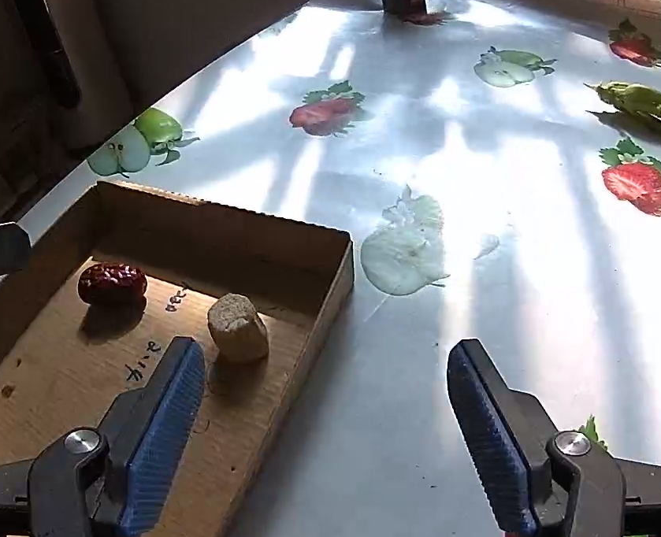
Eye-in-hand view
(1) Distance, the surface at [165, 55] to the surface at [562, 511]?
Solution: 79.0 inches
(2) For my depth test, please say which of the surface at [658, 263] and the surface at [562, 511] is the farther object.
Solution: the surface at [658, 263]
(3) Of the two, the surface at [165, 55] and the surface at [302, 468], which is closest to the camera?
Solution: the surface at [302, 468]
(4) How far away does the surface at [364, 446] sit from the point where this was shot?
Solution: 8.5 inches
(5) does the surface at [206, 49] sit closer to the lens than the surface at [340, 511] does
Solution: no
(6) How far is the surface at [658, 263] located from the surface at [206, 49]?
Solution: 67.7 inches
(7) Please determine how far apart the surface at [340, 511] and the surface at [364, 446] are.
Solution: 1.3 inches
